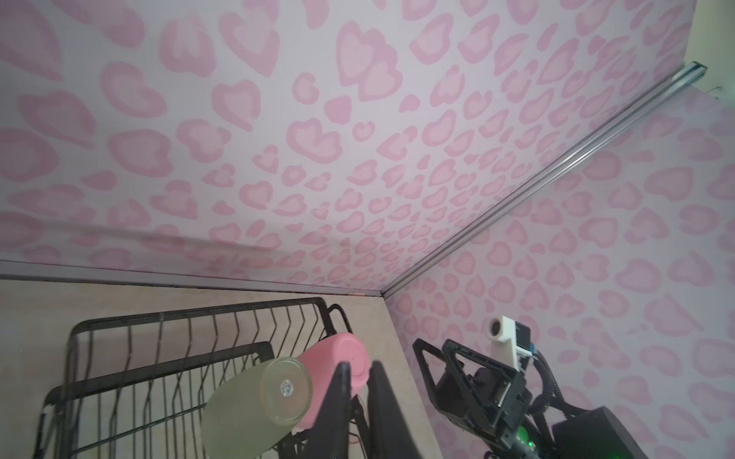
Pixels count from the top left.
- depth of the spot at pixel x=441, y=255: 34.3 inches
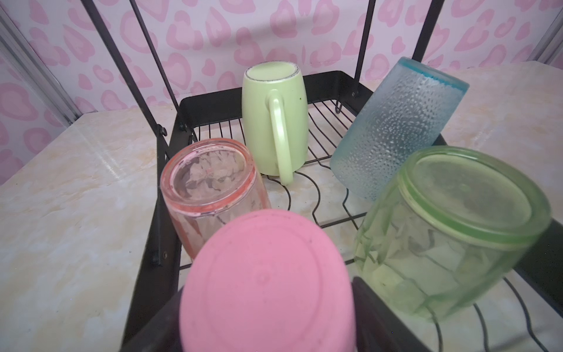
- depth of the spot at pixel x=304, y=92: 8.2 inches
